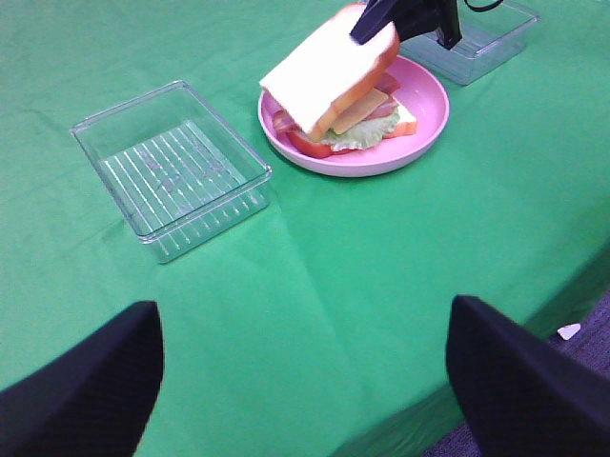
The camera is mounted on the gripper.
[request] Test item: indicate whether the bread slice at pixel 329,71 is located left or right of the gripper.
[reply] right
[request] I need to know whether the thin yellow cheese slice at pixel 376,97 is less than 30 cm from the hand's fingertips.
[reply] no
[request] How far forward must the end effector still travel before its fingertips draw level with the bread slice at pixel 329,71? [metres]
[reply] 0.374
